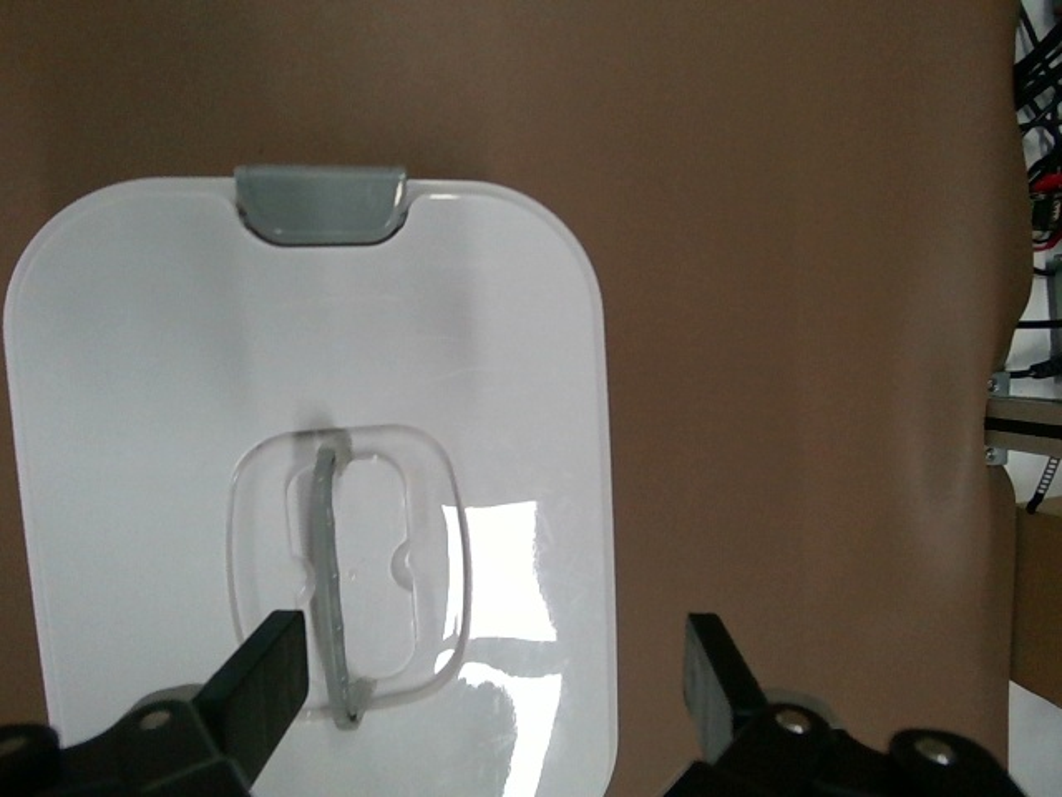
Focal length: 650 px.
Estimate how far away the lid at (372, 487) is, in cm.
26.2
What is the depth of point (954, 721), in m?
0.56
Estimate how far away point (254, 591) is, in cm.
26.7
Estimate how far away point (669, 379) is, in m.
0.47
